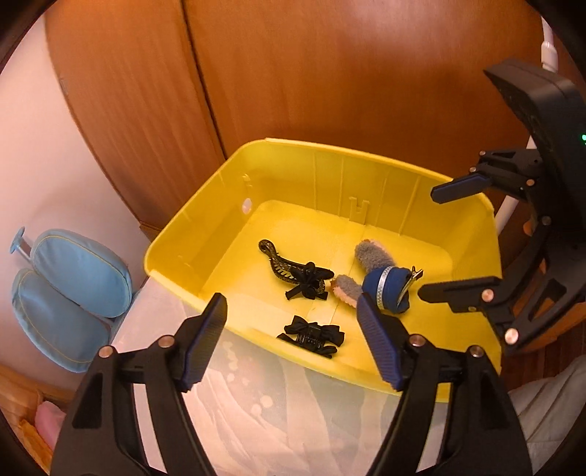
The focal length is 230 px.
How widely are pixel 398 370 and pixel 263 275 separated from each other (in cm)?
25.0

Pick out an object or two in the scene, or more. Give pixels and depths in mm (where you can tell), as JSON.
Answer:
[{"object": "light blue padded bag", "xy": [73, 286]}, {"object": "bow", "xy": [282, 266], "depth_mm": 272}, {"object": "yellow plastic bin", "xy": [176, 227], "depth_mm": 225}, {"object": "metal clasp", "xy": [416, 275], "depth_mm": 225}, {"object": "white patterned cloth", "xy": [256, 403], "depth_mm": 203}]

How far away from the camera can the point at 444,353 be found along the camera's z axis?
0.07 m

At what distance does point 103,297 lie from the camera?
51.3 cm

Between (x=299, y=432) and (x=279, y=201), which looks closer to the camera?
(x=299, y=432)

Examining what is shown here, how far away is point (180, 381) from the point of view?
0.192ft

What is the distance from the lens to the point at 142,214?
34.97 inches

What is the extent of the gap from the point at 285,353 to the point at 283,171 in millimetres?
261

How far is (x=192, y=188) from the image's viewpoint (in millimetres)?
553

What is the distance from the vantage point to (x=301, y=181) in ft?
1.07

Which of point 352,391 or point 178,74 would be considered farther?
point 178,74

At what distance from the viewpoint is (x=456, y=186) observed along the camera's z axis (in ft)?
0.49

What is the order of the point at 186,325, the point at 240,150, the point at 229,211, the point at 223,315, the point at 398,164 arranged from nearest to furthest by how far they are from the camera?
1. the point at 186,325
2. the point at 223,315
3. the point at 398,164
4. the point at 240,150
5. the point at 229,211

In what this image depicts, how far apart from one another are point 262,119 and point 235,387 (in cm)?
40.8

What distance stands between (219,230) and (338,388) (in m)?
0.25

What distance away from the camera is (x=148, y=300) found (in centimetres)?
29.5

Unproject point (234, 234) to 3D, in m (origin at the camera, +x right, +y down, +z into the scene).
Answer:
(-0.087, -0.009, 0.339)

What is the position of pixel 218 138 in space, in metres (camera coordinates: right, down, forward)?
(-0.151, -0.213, 0.419)
